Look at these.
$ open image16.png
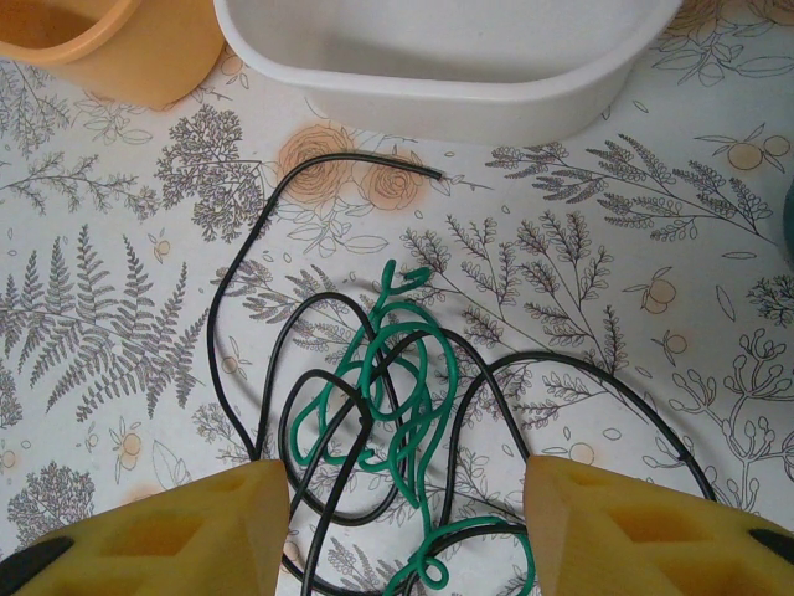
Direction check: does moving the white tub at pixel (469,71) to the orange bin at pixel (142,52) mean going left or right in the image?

Left

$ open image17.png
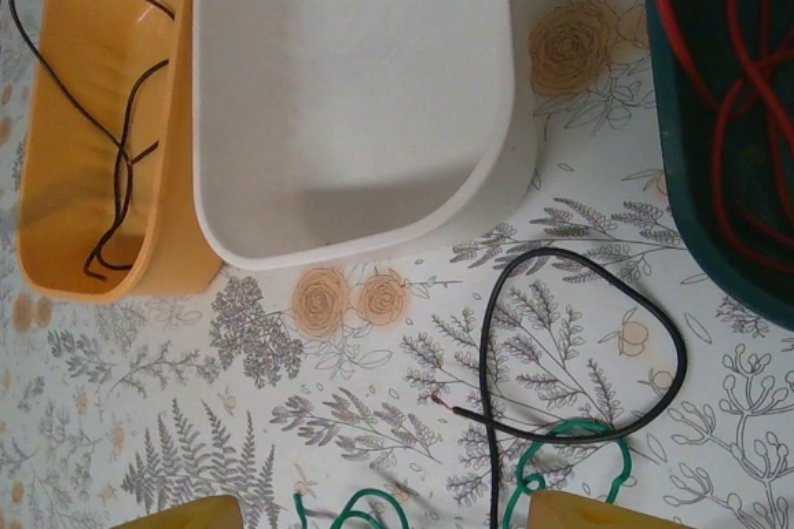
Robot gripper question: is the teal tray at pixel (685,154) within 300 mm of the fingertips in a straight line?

Yes

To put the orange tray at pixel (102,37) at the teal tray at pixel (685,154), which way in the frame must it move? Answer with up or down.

Down

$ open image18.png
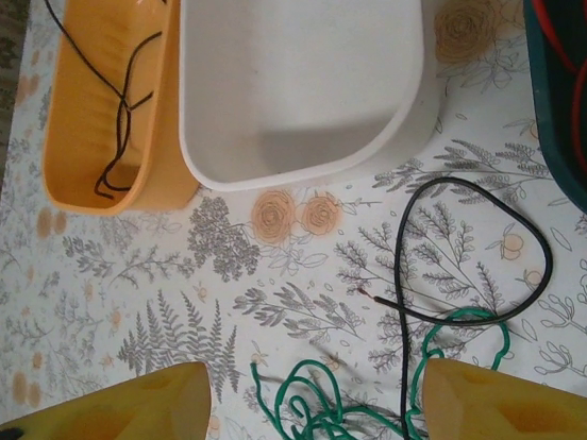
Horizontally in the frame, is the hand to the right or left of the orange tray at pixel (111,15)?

Right

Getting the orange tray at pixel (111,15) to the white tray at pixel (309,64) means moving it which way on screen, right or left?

Right

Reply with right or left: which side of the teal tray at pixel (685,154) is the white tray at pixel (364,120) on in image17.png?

Left

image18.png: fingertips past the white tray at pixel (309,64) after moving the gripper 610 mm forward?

Yes

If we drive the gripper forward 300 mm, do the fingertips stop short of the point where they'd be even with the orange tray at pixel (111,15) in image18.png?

Yes

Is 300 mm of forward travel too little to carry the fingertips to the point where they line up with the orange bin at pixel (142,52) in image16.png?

No

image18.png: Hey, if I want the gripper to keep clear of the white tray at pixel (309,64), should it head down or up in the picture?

Down

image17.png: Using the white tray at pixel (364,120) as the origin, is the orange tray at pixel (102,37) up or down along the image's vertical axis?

Up

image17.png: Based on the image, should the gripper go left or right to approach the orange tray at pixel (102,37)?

Left

